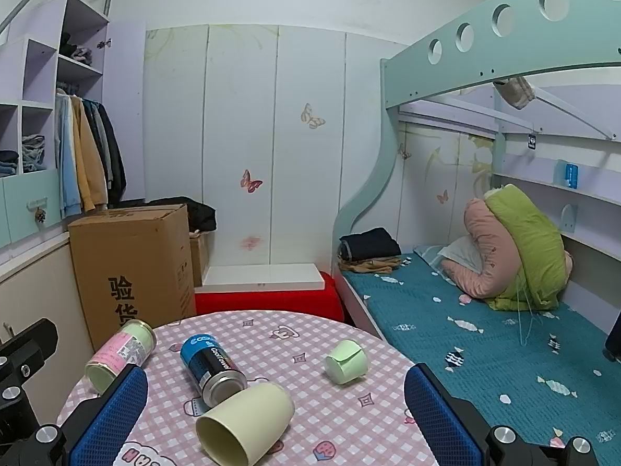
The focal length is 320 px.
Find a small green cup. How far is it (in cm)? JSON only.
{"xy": [346, 361], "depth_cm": 44.4}
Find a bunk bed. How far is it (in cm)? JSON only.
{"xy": [510, 336], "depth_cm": 104.4}
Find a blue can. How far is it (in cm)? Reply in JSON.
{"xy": [211, 366], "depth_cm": 41.2}
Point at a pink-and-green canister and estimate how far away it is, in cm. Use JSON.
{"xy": [119, 354], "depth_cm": 42.7}
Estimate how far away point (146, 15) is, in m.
1.332
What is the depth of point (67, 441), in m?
0.064
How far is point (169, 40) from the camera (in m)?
1.424
